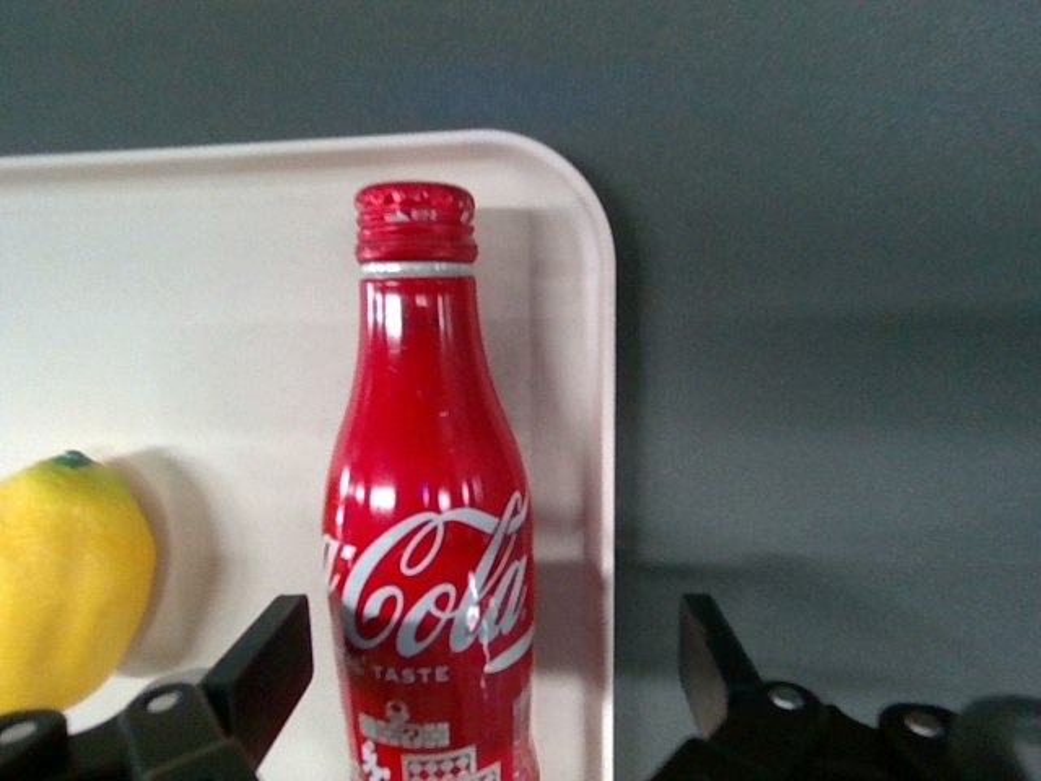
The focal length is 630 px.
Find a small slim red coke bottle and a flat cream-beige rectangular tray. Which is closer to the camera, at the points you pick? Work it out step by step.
Small slim red coke bottle: pixel (430, 490), depth ≈ 13.4 cm
Flat cream-beige rectangular tray: pixel (210, 277), depth ≈ 19.3 cm
Depths: 13.4 < 19.3
Closer: small slim red coke bottle
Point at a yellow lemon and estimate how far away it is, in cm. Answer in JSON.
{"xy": [64, 570], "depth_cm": 16.8}
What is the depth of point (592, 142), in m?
0.172
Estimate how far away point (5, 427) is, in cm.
21.0
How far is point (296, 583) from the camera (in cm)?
20.2
